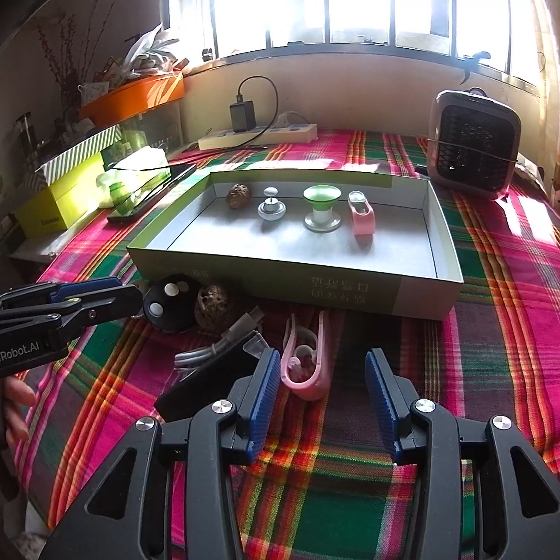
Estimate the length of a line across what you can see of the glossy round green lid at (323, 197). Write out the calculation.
Actual size: about 2.9 cm
Edge pixels: (304, 197), (339, 197)
Apparent size = 339 - 304 = 35 px
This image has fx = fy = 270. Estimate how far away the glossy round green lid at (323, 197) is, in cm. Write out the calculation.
Distance = focal length * actual size / apparent size = 270 * 2.9 / 35 = 22.4 cm
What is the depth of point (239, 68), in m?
0.447
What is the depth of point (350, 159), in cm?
37.2
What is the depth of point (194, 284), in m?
0.171
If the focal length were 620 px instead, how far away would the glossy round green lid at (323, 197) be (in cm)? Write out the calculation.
Distance = focal length * actual size / apparent size = 620 * 2.9 / 35 = 51.4 cm
